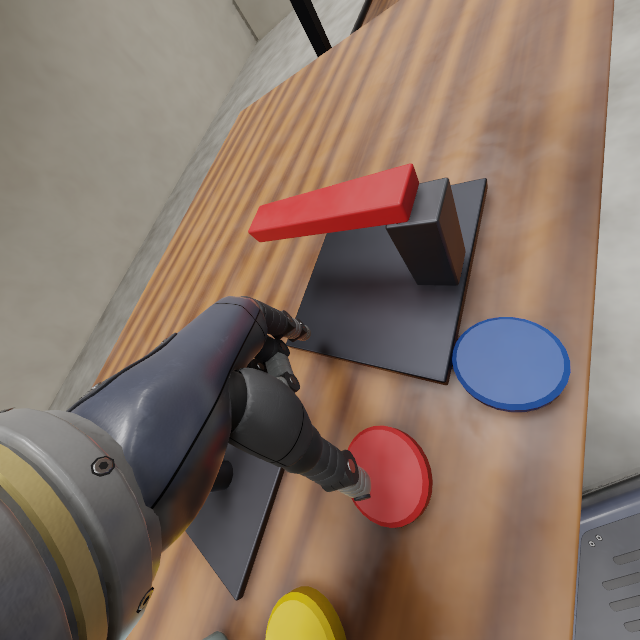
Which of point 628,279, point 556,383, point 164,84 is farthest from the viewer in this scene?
point 164,84

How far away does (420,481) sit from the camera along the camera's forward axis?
16.0 centimetres

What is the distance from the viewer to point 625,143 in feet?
2.832

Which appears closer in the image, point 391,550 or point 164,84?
point 391,550

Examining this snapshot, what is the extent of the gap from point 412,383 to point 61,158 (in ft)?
16.006

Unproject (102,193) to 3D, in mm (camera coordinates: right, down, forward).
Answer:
(-2964, -1724, 3518)

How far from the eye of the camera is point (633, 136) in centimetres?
85.8

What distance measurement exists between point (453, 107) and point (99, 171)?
4.788 meters

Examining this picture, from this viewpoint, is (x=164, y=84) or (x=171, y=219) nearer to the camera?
(x=171, y=219)

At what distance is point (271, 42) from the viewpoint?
436.1 cm

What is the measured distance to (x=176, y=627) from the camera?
0.231 m

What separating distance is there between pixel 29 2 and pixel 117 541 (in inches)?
219.79

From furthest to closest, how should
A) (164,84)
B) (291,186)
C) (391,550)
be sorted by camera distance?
(164,84), (291,186), (391,550)

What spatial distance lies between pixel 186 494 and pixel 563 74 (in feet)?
1.309

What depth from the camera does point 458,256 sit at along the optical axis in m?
0.185

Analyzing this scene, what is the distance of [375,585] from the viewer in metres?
0.164

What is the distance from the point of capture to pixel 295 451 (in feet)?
0.349

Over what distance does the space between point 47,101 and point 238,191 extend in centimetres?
457.9

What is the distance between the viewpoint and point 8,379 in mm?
3040

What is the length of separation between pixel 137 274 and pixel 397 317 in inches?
162.84

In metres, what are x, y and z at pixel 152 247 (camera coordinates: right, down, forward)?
(-2.306, -0.998, 3.553)

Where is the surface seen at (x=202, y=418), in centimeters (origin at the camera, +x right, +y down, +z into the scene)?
(-3.4, 2.8, 7.4)

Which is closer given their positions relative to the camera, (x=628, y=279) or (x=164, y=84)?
(x=628, y=279)
